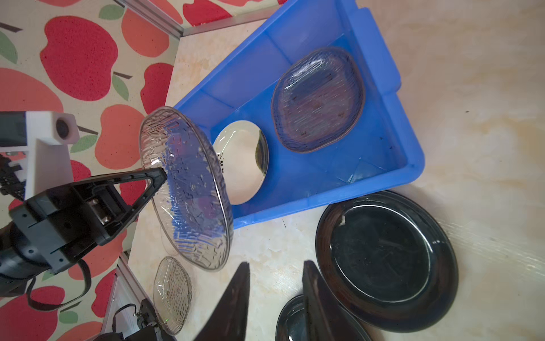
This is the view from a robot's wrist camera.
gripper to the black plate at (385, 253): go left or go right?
right
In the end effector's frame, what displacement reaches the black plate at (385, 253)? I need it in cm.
13.9 to the right / 11.4 down / 10.1 forward
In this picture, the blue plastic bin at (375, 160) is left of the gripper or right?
right
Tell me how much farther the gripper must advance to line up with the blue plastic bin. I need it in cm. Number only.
16.6
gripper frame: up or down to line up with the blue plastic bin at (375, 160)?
down
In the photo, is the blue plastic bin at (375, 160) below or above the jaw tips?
above
